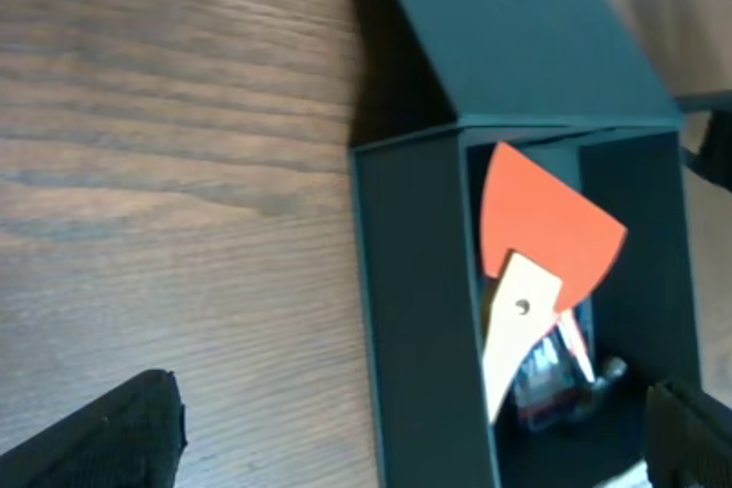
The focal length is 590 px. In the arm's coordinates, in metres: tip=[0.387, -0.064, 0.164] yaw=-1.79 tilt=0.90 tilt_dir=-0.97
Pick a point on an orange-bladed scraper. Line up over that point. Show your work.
Orange-bladed scraper: pixel (552, 239)
Where the gripper would land: (114, 333)
Gap right in the picture ~ 0.210 m
Gap up in the picture ~ 0.047 m
Picture right, in the arm's axes = (cos(yaw), sin(yaw)) = (cos(-1.79), sin(-1.79)) = (-0.217, -0.976)
Picture up, in the arm's axes = (-sin(yaw), cos(yaw)) = (0.976, -0.217)
Move = gap right * picture right + gap up * picture up = 0.210 * (-0.217, -0.976) + 0.047 * (0.976, -0.217) = (0.000, -0.215) m
Target = tip + move = (0.387, -0.064) + (0.000, -0.215) = (0.387, -0.279) m
Distance to move = sqrt(0.000**2 + (-0.215)**2) = 0.215 m
Already lined up (within 0.02 m)? 0.215 >= 0.02, so no
